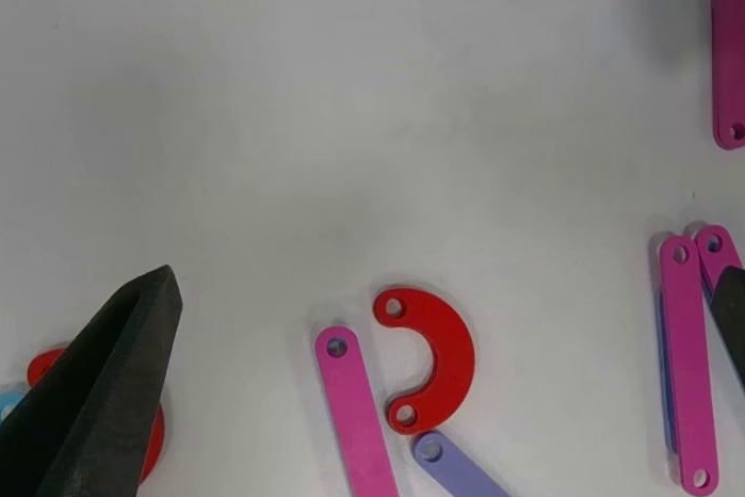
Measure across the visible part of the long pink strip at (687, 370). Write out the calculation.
True span ~ 13.0 cm
Edges: (676, 237), (699, 496)
Apparent span = sqrt((699 - 676)**2 + (496 - 237)**2) = 260 px
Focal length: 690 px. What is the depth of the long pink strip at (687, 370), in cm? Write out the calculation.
Distance = focal length * true span / apparent span = 690 * 13.0 / 260 = 34.5 cm
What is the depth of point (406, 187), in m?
0.329
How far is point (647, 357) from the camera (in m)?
0.348
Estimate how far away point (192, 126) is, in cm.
31.3
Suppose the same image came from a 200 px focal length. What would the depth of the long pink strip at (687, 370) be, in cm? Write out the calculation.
Distance = focal length * true span / apparent span = 200 * 13.0 / 260 = 10.0 cm
